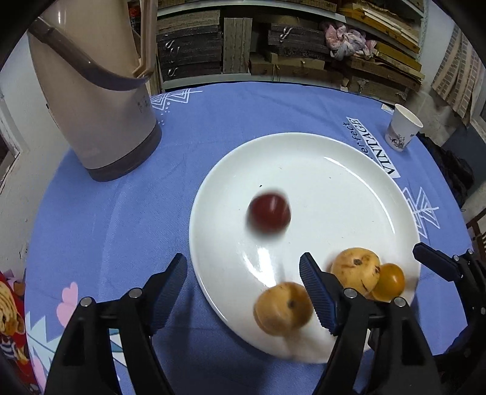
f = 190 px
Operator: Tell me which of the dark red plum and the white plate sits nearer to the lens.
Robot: the dark red plum
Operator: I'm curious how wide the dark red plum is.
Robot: 3.9 centimetres
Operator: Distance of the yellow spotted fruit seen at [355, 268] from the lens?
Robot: 13.1 centimetres
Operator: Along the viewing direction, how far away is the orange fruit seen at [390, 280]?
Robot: 11.9 centimetres
